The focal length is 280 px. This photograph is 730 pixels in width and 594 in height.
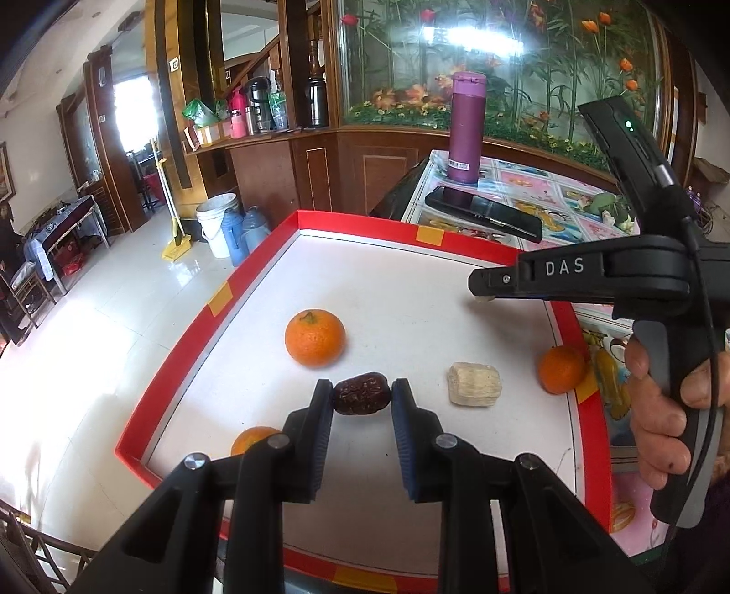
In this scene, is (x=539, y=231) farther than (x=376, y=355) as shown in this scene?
Yes

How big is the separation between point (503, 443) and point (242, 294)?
20.8cm

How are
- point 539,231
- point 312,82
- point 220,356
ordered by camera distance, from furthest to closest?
point 312,82
point 539,231
point 220,356

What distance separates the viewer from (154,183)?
8.308 feet

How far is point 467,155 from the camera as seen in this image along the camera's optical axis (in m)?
0.425

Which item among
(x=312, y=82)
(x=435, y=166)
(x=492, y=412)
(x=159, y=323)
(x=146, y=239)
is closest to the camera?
(x=492, y=412)

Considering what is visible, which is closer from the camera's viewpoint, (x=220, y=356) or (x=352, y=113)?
(x=220, y=356)

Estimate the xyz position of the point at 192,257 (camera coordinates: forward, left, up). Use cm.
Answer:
(178.8, 125.0, 43.1)

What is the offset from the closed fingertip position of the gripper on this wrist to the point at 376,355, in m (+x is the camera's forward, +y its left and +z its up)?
(0.048, -0.010, 0.009)

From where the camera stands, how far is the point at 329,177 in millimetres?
1381

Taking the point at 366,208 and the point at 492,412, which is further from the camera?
the point at 366,208

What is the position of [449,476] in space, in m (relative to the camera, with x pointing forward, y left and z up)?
(0.066, -0.024, -0.044)

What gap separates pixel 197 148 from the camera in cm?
133.6

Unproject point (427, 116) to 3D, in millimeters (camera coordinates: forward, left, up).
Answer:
(1083, -321, 958)

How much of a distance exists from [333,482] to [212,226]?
1.803 meters

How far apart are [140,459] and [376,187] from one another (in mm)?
1502

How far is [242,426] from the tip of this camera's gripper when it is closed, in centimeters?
7.4

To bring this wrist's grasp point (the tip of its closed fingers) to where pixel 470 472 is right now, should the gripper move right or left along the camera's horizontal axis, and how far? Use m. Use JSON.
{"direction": "right", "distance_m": 0.030}

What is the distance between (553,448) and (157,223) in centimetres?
353.2

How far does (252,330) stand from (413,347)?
0.371 feet

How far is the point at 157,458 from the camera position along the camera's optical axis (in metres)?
0.118

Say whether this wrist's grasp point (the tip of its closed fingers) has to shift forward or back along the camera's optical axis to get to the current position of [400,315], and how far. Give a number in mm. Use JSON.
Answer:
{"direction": "forward", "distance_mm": 73}

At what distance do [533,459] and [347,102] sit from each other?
158.8 centimetres

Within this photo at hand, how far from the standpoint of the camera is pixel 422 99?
3.354ft

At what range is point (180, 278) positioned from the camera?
5.295 feet

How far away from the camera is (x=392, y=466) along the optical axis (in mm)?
129

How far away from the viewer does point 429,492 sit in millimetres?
66
